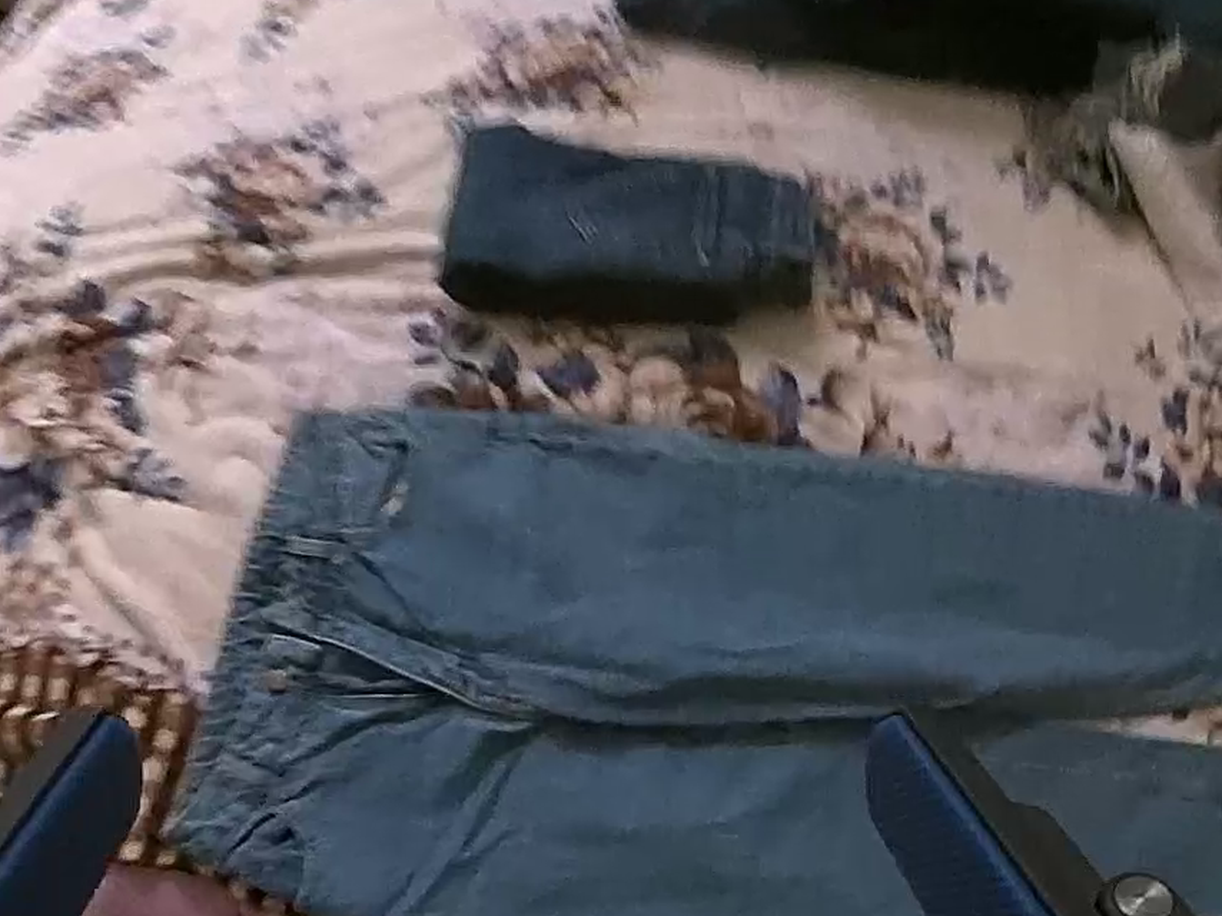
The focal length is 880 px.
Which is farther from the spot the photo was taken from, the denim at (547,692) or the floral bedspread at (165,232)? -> floral bedspread
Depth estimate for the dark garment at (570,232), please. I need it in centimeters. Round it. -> 68
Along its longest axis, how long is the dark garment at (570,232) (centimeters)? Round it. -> 29
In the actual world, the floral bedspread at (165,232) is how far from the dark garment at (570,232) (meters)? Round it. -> 0.40
